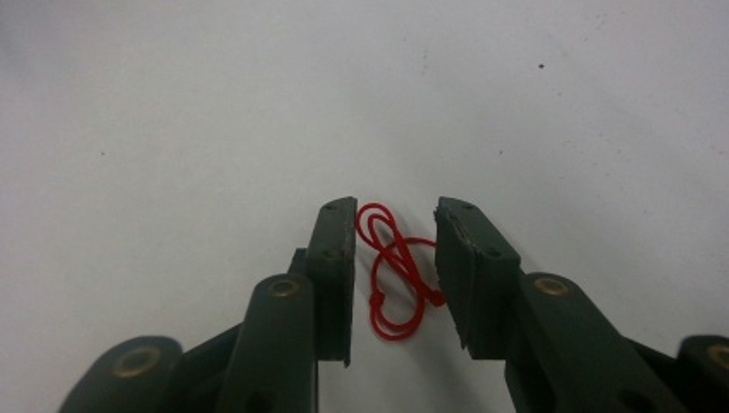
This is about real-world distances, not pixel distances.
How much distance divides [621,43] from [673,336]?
0.313 feet

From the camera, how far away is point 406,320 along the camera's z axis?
0.113 meters

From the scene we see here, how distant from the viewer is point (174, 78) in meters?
0.144

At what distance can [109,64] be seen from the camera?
15.0 centimetres

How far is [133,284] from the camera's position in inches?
4.94

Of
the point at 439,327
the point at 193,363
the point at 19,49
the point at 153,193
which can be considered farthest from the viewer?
the point at 19,49

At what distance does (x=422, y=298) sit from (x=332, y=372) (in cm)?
3.5

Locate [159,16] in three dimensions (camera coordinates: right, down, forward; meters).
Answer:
(-0.084, -0.079, 0.153)

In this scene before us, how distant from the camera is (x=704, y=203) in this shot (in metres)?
0.112

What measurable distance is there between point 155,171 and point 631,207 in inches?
6.32

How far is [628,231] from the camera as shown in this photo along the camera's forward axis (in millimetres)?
113

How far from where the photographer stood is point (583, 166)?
119mm

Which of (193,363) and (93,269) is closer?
(193,363)

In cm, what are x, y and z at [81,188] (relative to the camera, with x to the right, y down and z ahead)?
(-10.4, -0.7, 13.7)

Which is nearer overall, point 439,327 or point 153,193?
point 439,327

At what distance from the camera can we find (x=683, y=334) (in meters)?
0.104

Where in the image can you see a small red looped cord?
(396, 276)

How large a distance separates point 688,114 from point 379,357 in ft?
0.410
